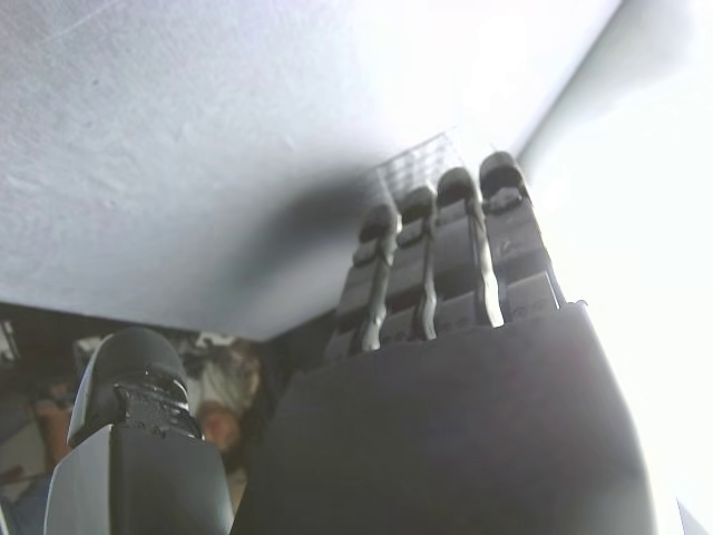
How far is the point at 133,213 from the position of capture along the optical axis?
0.938ft

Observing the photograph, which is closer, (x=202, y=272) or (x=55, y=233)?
(x=55, y=233)

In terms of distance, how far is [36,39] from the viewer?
15.6cm

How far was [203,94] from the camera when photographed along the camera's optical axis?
0.22 metres

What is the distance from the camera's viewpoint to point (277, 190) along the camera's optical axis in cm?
35.3

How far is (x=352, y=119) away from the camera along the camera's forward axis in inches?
12.22

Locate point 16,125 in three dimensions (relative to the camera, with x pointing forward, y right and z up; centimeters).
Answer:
(18.3, -18.8, 8.2)

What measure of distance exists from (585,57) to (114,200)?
48.6cm

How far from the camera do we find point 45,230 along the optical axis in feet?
0.84

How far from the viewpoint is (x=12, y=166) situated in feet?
0.66

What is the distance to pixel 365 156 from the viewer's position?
37.2 centimetres

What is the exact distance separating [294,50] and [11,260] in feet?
0.85

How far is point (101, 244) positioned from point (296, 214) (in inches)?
7.17

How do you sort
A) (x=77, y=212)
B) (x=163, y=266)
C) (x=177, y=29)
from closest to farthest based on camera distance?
(x=177, y=29) < (x=77, y=212) < (x=163, y=266)

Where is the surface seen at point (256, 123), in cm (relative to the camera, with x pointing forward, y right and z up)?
(26.2, -8.9, 11.5)

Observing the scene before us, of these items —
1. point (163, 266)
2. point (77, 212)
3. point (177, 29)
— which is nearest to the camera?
point (177, 29)

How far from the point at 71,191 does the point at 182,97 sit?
0.10 meters

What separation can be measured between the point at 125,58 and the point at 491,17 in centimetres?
25.2

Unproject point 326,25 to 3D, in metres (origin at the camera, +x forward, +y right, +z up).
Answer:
(0.219, -0.033, 0.155)

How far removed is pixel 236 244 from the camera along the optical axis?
0.41 meters

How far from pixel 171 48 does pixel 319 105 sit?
10.9 centimetres

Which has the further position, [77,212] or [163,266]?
[163,266]

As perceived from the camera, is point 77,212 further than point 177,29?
Yes
